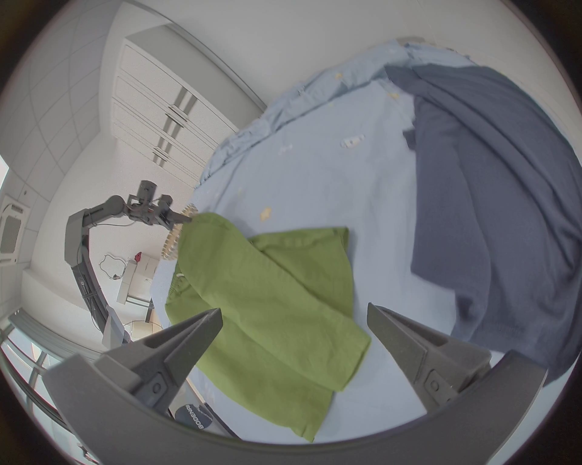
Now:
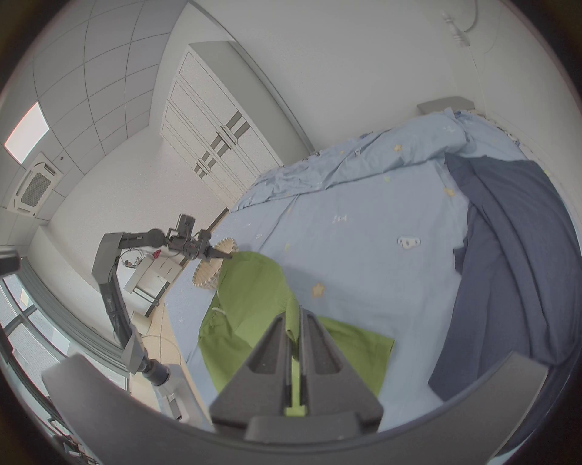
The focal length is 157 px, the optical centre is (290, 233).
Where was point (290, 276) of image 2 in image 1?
[242, 213]
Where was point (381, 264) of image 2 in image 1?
[325, 167]
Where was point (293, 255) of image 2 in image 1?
[245, 195]
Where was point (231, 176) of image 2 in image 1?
[191, 156]
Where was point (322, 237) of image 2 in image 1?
[270, 169]
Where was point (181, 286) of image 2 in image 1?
[159, 272]
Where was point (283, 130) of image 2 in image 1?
[233, 97]
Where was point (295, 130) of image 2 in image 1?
[246, 94]
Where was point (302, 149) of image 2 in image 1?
[256, 111]
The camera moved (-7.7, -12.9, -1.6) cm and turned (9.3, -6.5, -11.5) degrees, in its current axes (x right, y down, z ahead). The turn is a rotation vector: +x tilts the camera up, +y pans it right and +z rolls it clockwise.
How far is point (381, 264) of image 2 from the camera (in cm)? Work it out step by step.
Match in image 1: (325, 167)
Lens distortion: too large to triangulate
Depth: about 31.0 cm
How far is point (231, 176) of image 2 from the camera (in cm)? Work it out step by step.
Match in image 1: (191, 156)
Lens distortion: too large to triangulate
Depth: about 184.9 cm
